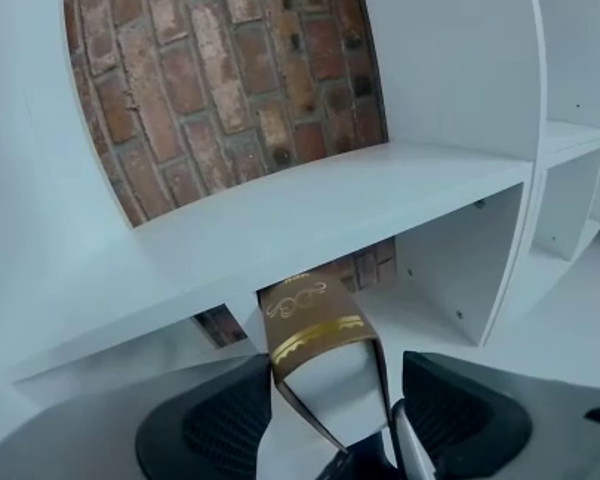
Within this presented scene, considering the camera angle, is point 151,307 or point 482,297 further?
point 482,297

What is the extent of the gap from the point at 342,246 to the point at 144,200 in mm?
381

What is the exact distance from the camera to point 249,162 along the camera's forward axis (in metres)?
0.368

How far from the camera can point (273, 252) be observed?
10.8 centimetres

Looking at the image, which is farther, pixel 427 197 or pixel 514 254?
pixel 514 254

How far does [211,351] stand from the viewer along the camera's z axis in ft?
1.333

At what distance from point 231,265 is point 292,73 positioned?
0.355m

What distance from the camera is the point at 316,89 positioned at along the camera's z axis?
13.35 inches

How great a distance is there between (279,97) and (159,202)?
26.1cm

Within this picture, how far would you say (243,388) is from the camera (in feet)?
0.210

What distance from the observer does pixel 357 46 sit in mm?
316

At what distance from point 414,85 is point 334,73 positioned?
160mm

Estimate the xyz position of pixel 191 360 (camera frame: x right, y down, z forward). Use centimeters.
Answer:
(-22.0, 23.3, 40.0)

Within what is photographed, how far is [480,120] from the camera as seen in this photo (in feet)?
0.524

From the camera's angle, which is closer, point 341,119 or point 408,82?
point 408,82

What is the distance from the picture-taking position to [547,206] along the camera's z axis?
28.9cm

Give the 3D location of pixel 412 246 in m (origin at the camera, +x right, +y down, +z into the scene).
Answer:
(0.184, 0.010, 0.337)

